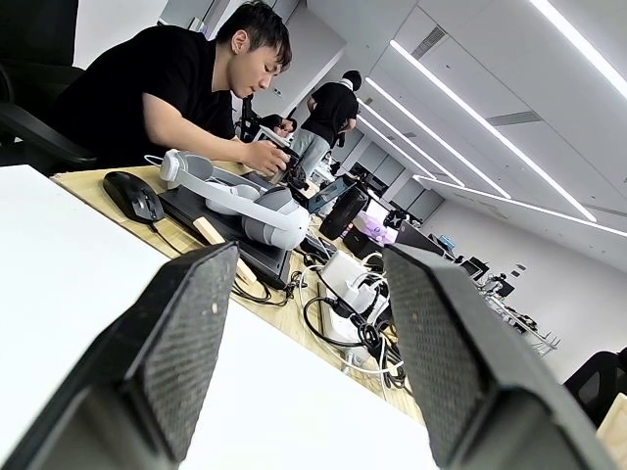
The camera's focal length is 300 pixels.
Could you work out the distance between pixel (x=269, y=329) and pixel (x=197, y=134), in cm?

Close to 60.8 cm.

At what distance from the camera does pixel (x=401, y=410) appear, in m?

Approximately 0.451 m.

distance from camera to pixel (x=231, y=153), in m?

Its depth is about 0.844 m.

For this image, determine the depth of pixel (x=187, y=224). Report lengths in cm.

47.3 cm, roughly.

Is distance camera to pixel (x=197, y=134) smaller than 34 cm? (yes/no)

No.

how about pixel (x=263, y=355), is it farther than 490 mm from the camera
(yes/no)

No.

